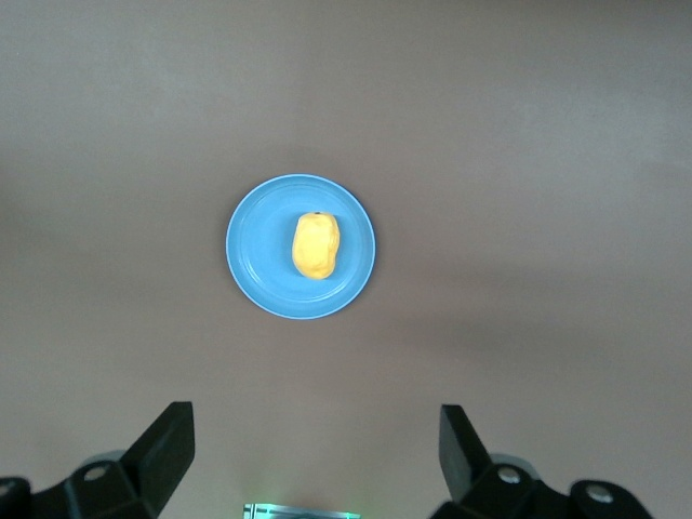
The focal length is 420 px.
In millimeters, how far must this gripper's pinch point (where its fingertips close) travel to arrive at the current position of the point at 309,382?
494

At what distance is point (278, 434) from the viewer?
0.661m

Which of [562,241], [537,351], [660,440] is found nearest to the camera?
[562,241]

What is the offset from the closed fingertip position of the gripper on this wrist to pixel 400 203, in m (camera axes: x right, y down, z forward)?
(0.082, -0.139, 0.412)

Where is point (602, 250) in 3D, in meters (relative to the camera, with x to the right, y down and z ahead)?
(0.364, -0.016, 0.596)

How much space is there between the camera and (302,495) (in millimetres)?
690

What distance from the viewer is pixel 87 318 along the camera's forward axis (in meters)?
0.609

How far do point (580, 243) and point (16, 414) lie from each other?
88.8 cm

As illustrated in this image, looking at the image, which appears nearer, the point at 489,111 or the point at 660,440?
the point at 489,111

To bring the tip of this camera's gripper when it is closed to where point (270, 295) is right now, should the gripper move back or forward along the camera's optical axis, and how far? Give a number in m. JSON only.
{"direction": "forward", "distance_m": 0.431}

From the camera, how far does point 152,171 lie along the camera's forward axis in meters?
0.561

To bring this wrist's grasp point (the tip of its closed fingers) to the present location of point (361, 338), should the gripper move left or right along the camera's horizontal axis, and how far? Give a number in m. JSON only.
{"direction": "right", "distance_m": 0.030}

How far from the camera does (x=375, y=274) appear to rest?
0.599 metres

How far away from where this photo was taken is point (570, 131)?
1.822 feet

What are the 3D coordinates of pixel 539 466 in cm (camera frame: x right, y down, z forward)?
(31.3, 33.8, 68.2)

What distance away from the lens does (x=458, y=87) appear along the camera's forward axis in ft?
1.772

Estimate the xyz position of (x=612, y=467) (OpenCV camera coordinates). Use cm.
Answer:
(43.6, 34.1, 68.5)

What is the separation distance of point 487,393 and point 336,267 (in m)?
0.309

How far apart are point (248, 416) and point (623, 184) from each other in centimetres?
64.6

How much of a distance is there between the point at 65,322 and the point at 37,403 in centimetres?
14.9

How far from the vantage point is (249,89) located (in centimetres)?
53.7

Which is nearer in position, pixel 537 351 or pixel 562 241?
pixel 562 241

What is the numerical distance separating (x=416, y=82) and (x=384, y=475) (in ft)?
1.968

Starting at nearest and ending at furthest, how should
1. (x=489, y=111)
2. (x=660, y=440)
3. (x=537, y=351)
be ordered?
(x=489, y=111), (x=537, y=351), (x=660, y=440)

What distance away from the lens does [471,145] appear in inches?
21.97

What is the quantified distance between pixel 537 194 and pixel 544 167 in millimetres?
37

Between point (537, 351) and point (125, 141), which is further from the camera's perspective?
point (537, 351)
